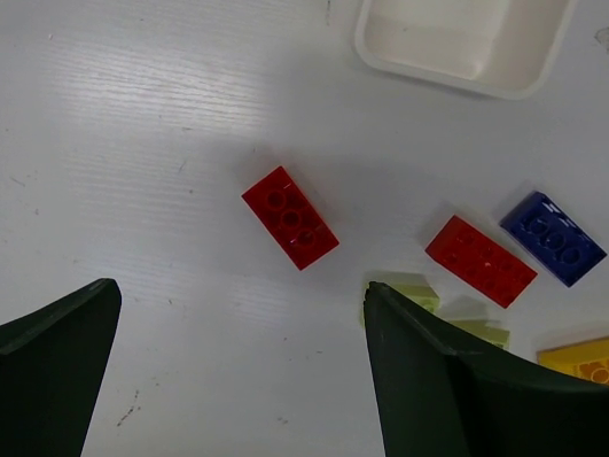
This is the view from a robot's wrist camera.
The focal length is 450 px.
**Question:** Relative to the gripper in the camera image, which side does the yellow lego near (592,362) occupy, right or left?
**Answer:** Right

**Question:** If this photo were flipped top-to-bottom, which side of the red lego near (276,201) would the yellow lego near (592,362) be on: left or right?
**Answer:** Right

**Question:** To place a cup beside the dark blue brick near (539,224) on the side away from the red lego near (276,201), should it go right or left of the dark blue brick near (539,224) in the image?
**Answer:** Right

